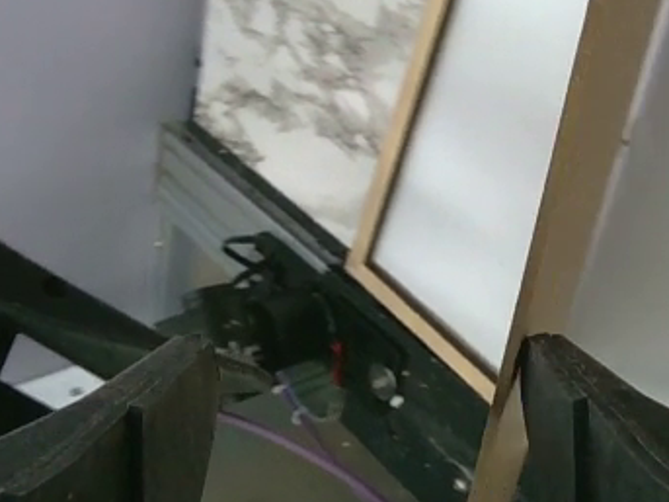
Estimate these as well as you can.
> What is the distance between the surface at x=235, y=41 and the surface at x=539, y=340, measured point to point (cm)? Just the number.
61.1
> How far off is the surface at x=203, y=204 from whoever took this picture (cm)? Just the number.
78.7
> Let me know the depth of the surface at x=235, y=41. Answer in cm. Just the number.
69.3
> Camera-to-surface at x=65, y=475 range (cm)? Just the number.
8.2
